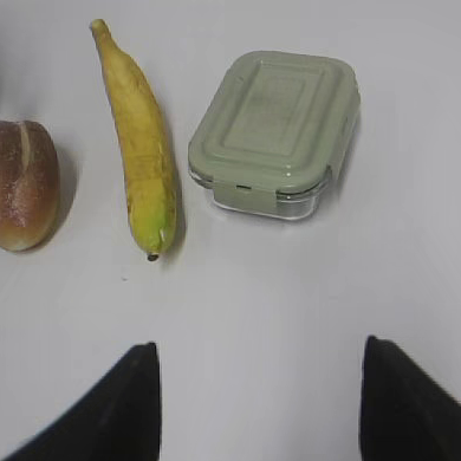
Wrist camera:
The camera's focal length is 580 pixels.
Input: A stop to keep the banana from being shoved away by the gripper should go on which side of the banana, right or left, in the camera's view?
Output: left
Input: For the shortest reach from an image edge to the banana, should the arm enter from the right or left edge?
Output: left
